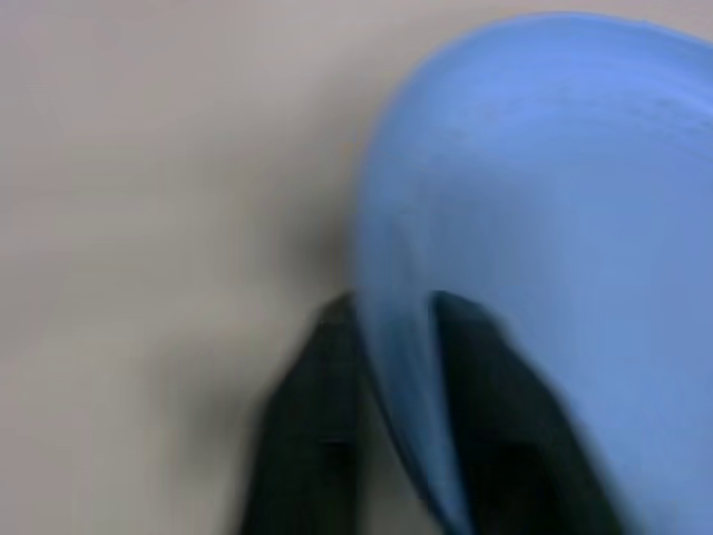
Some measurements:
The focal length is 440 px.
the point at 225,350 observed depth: 9.4 cm
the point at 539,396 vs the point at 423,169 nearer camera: the point at 539,396
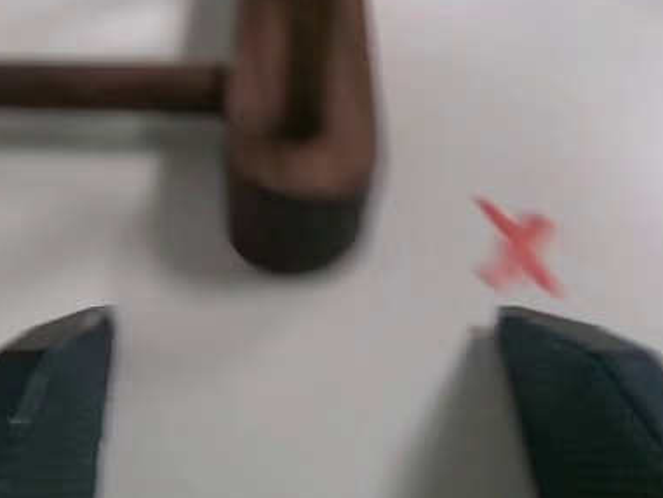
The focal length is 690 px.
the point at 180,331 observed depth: 10.2 cm
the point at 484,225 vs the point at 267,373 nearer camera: the point at 267,373
